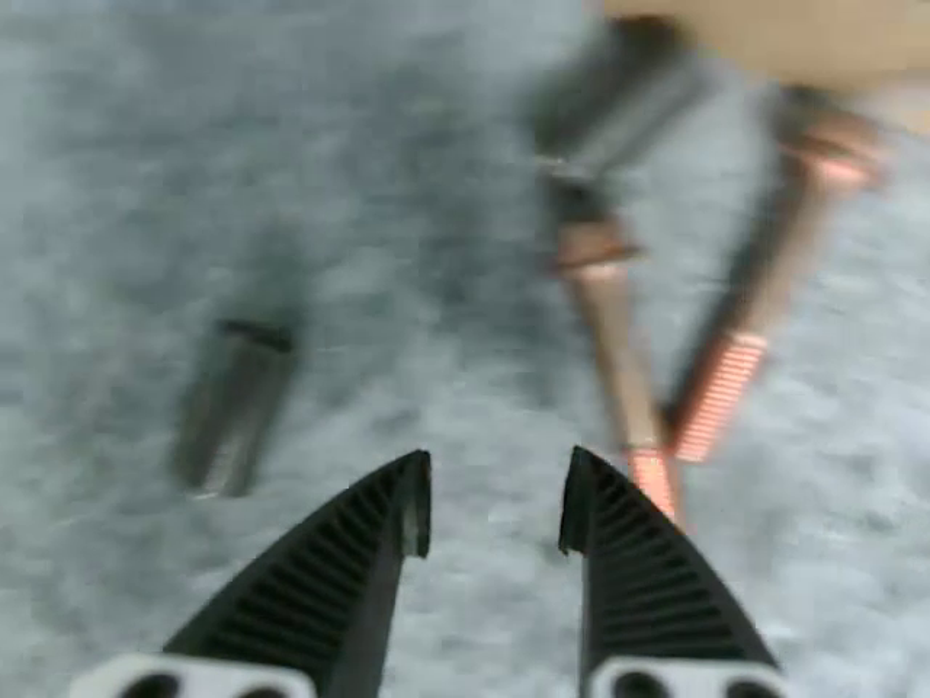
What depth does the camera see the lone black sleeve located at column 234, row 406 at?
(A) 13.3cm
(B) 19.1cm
(A) 13.3cm
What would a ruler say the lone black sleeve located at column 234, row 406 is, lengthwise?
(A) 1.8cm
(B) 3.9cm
(B) 3.9cm
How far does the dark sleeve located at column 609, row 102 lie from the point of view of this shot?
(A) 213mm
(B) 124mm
(B) 124mm
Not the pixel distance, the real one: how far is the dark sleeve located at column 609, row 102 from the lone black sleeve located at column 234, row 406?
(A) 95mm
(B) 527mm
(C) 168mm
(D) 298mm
(A) 95mm
